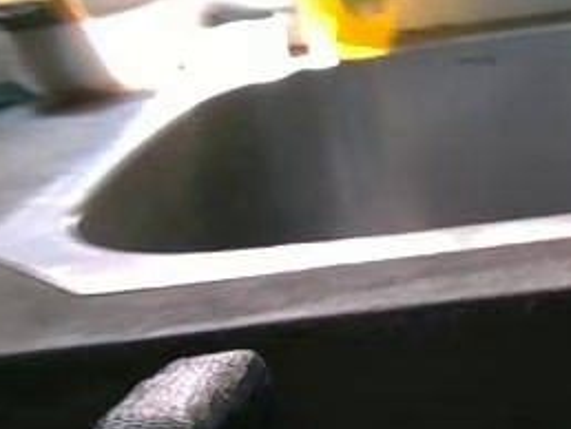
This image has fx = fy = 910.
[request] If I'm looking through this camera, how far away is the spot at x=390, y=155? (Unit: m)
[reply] 0.725m
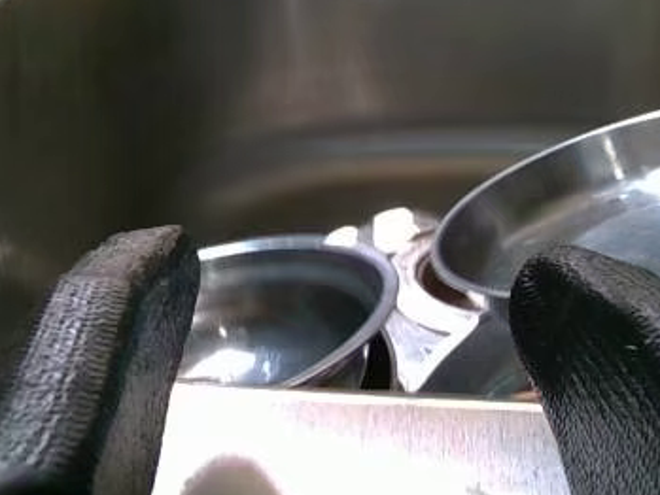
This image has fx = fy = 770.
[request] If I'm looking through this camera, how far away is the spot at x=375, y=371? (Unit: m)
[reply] 0.315m
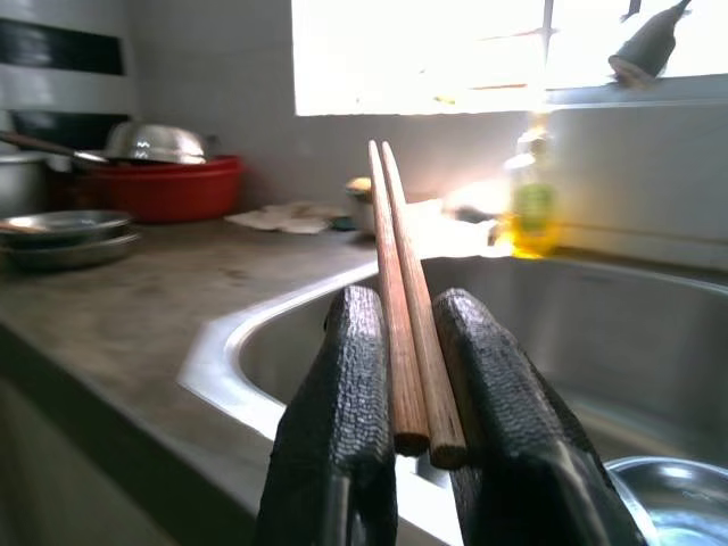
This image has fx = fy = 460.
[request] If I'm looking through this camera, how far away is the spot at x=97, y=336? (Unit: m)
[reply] 0.378m
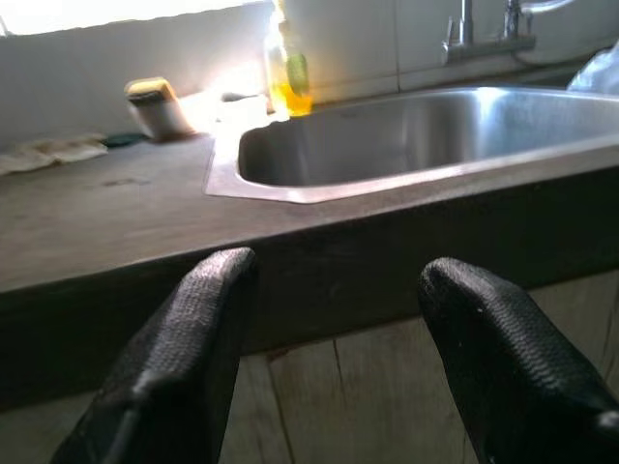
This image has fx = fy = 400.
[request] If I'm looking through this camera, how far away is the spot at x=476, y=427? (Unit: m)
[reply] 0.074m
